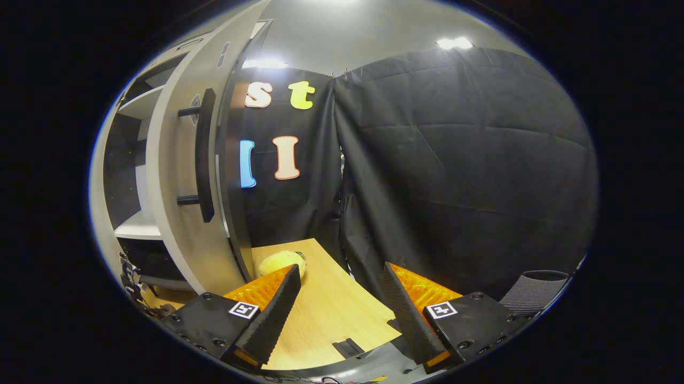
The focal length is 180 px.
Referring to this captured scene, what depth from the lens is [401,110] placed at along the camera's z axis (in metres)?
0.66

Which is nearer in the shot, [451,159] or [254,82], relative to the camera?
[451,159]

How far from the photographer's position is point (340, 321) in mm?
357

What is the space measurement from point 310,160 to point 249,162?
40.5 cm

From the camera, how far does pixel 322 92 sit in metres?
1.00

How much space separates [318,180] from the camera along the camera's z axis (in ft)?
3.61

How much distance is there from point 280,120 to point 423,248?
3.547ft

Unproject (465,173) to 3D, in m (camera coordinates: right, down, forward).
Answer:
(0.440, -0.091, 0.489)

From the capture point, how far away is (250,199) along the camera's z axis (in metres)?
0.84

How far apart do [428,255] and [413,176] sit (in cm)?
40.9

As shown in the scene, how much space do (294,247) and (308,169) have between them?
1.808 ft

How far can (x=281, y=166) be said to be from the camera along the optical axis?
927 mm

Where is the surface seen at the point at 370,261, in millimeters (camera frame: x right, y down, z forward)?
(161, 434, 922)

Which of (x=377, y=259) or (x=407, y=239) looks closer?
(x=407, y=239)

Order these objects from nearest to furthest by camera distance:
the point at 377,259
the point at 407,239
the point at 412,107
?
the point at 412,107 → the point at 407,239 → the point at 377,259

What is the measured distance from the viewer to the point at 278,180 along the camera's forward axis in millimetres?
931

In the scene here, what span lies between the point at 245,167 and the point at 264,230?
437 millimetres

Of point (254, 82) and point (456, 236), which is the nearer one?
point (456, 236)

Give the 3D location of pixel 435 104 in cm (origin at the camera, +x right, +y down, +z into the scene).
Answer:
(37.5, -42.1, 51.5)

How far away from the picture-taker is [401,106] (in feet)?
2.13

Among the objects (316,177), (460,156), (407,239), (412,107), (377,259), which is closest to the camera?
(460,156)

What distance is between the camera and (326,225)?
1138 millimetres

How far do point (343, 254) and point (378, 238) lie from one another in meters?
0.38
